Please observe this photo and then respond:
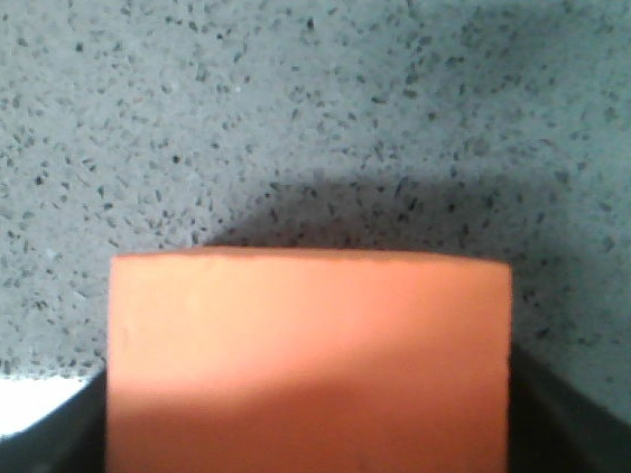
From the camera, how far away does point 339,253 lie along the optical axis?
0.097 meters

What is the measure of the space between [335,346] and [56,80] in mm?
110

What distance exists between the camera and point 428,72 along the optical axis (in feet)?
0.473

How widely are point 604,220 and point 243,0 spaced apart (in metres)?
0.110

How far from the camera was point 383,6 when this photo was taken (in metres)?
0.145

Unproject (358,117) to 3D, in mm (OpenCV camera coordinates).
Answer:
(11, -31, 144)

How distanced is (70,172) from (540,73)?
0.125 m

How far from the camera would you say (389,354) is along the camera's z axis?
81 mm

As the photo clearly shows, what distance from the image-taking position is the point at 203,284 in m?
0.081

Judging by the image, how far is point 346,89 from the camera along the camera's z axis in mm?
144

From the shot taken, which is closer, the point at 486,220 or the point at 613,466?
the point at 613,466

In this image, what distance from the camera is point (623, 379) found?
0.142 m

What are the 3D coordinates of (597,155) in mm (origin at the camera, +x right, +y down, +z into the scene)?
(73, -21, 144)

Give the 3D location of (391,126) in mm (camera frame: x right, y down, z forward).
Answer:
(20, -29, 144)

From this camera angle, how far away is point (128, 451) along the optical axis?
0.268 feet

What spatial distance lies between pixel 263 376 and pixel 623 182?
0.370 ft

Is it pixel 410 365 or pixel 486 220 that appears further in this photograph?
pixel 486 220

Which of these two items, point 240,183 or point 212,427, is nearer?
point 212,427

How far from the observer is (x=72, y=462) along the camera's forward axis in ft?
0.242

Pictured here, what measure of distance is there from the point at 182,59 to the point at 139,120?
0.019 m

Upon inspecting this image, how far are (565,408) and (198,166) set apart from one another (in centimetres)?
10.0
